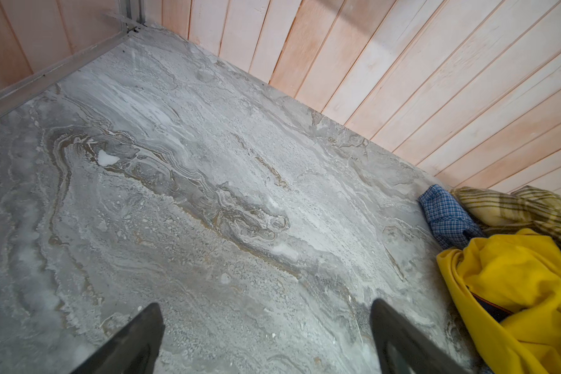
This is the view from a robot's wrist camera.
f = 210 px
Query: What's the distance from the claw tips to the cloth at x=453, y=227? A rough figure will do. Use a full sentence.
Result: From the end effector fingertips to the cloth at x=453, y=227 it is 420 mm.
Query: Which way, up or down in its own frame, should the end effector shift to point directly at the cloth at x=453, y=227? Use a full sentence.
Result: In the gripper frame, pointing straight at the cloth at x=453, y=227 requires the gripper to move down.
